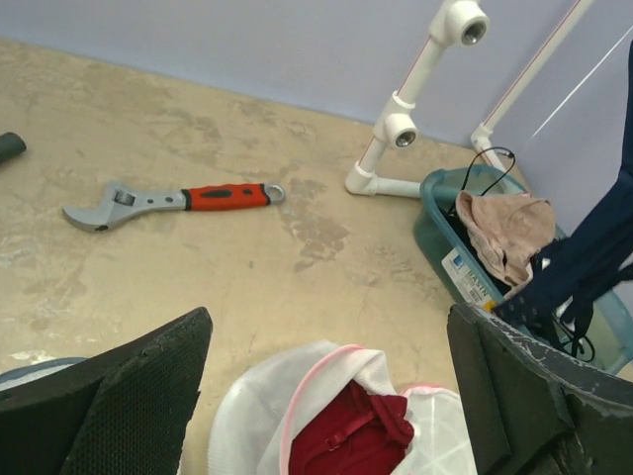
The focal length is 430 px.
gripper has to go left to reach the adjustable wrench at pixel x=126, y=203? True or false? true
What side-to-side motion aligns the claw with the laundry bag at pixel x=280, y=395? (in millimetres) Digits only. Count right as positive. -61
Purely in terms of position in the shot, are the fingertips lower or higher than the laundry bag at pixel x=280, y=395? higher
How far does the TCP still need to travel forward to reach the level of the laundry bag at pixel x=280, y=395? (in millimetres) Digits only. 71
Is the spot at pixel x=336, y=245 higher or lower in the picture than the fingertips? higher
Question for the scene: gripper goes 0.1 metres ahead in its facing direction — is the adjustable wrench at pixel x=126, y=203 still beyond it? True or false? true
